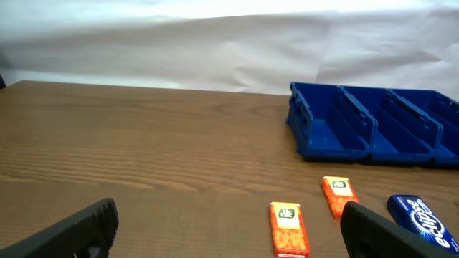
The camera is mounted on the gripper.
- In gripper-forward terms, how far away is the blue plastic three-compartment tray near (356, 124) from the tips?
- Approximately 29.4 cm.
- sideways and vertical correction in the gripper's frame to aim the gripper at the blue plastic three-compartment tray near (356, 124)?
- Right by 20.2 cm, down by 9.1 cm.
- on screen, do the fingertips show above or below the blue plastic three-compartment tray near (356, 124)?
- Below.
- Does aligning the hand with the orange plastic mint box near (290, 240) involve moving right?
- Yep.
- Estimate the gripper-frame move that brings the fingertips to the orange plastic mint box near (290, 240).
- Right by 6.6 cm, down by 15.0 cm, forward by 10.8 cm.
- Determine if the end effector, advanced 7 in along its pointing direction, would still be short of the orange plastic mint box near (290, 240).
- Nope.
